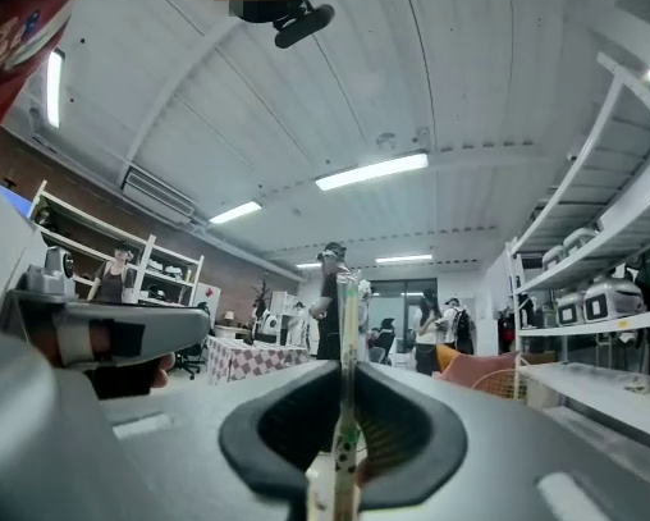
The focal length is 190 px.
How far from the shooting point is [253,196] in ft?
9.798

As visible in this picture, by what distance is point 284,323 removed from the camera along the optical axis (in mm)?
5684

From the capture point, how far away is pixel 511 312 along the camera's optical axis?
3.368 metres

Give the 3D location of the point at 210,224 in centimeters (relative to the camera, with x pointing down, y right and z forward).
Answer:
(-73.7, -236.0, 369.2)

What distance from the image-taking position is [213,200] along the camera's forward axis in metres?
3.121

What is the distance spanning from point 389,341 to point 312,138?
2.745m

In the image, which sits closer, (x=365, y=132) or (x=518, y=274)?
(x=365, y=132)

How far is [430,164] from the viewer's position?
67.69 inches

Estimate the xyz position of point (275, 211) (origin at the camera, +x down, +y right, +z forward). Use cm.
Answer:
(-86.3, -88.3, 335.9)

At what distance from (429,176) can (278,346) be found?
262.4 cm

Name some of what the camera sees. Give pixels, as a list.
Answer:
- plate [338,452]

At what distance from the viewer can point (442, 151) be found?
5.540 ft

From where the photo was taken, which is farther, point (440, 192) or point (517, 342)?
point (440, 192)

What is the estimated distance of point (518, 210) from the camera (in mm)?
2146

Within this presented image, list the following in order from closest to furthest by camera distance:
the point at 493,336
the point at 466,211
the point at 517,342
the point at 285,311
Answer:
the point at 517,342 < the point at 466,211 < the point at 493,336 < the point at 285,311

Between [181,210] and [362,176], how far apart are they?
3.071 m

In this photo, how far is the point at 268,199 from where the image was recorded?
2.901 m

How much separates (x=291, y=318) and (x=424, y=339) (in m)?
4.268
